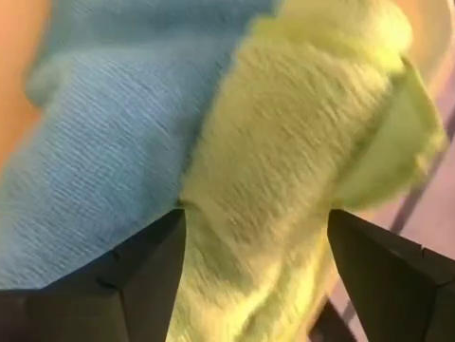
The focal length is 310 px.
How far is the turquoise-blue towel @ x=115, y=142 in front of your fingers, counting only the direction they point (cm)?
about 0.6 centimetres
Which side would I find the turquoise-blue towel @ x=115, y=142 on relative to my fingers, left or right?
left
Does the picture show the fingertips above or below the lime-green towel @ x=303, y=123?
below
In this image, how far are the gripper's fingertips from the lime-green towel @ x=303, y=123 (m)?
about 0.037 metres
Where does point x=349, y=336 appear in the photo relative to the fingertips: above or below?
below
